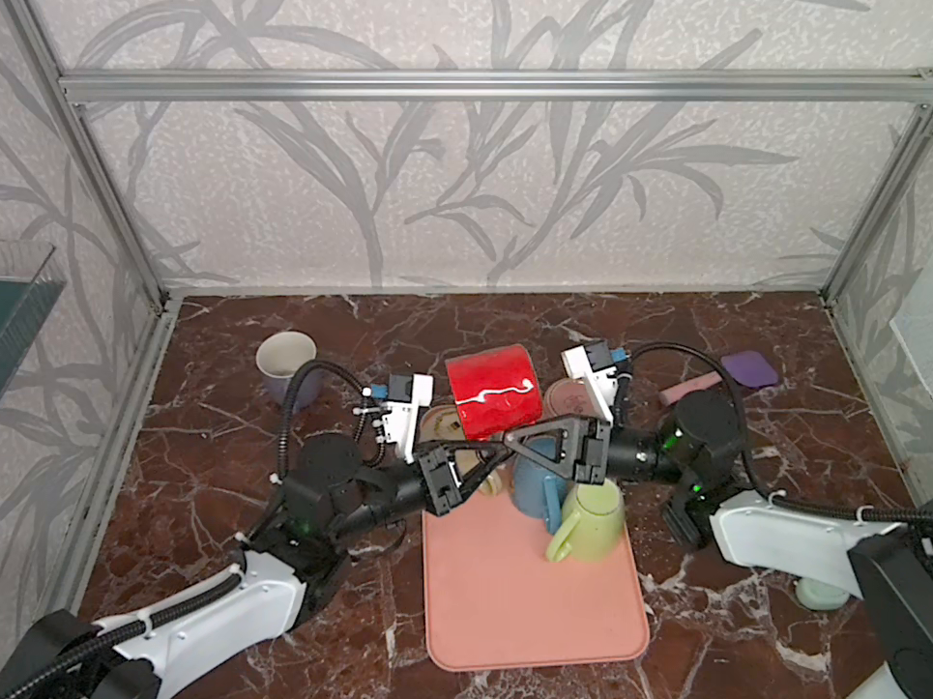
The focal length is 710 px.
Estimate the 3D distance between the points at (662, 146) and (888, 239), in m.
0.41
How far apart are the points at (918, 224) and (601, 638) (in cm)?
77.7
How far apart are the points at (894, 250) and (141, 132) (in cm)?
116.7
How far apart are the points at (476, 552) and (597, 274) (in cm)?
57.4
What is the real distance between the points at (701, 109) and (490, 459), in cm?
63.6
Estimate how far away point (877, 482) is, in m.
1.01
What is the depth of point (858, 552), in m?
0.49
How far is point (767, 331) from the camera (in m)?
1.20
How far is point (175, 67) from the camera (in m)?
0.96
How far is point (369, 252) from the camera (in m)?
1.22
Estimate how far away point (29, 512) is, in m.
0.93
